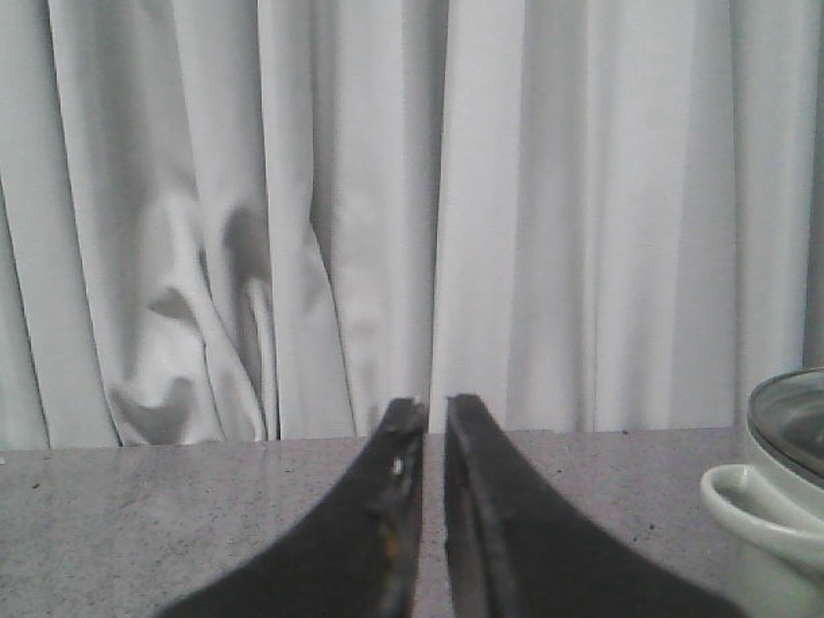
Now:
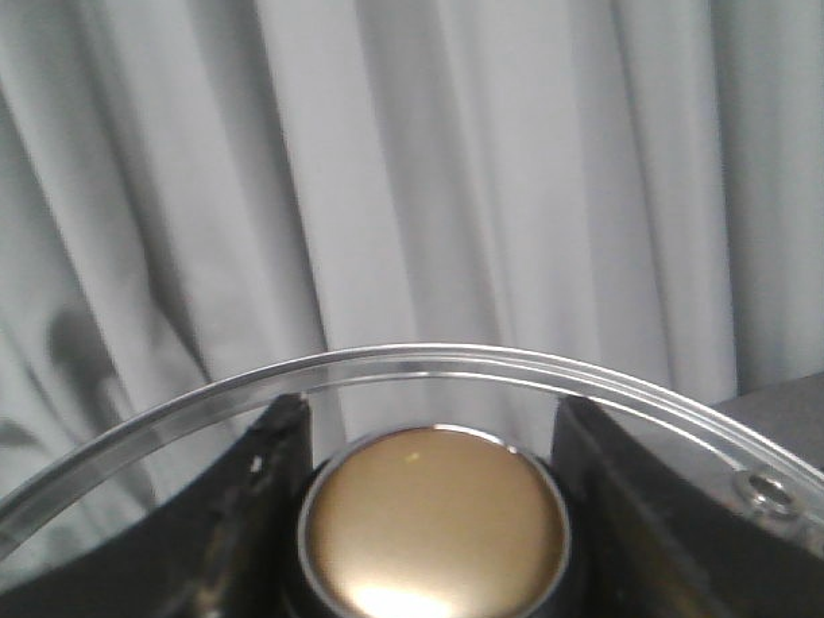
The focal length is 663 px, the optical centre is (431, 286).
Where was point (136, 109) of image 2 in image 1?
[336, 65]
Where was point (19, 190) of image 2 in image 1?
[239, 105]
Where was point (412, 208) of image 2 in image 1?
[531, 182]
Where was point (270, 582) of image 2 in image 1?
on the gripper
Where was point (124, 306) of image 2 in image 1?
[291, 211]
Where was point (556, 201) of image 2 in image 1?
[655, 199]
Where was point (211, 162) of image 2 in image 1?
[382, 111]
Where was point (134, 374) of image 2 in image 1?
[283, 269]
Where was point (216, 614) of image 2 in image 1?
on the gripper
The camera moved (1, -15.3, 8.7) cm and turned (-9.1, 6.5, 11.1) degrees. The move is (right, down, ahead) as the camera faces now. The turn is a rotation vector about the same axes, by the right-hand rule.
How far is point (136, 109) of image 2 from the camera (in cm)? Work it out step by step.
Same point in image 1: (336, 65)
Lens distortion: small
Corrected for the turn = (336, 65) rotated by (9.1, -6.5, -11.1) degrees = (193, -34)
Shift in y = -34 - 109 = -143 px
Pixels from centre = -34 - 286 = -320 px
Depth = (focal length * move down - pixels from centre * move ahead) / shift = (663 * (-15.3) - (-320) * 8.7) / (-143) = (-10143.9 - (-2784)) / (-143) = -7359.9 / (-143) = 51.5 cm
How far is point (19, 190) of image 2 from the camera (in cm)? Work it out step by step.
Same point in image 1: (239, 105)
Lens distortion: small
Corrected for the turn = (239, 105) rotated by (9.1, -6.5, -11.1) degrees = (95, 28)
Shift in y = 28 - 190 = -162 px
Pixels from centre = 28 - 286 = -258 px
Depth = (focal length * move down - pixels from centre * move ahead) / shift = (663 * (-15.3) - (-258) * 8.7) / (-162) = (-10143.9 - (-2244.6)) / (-162) = -7899.3 / (-162) = 48.8 cm
